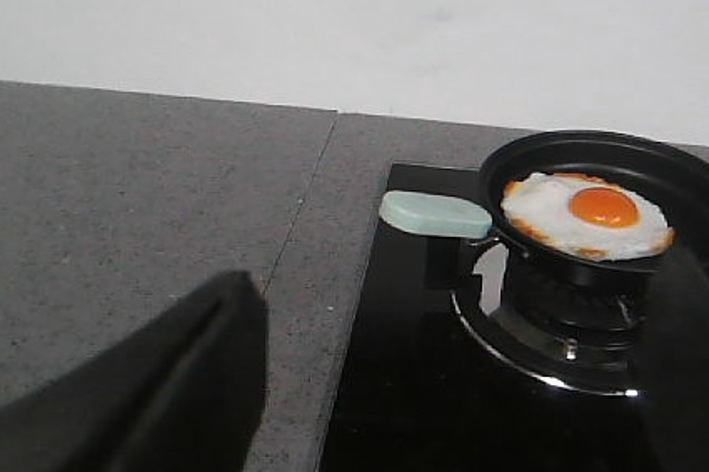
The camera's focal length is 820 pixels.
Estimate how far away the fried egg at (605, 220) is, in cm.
49.8
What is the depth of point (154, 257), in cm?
54.7
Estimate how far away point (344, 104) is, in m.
0.777
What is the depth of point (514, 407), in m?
0.449
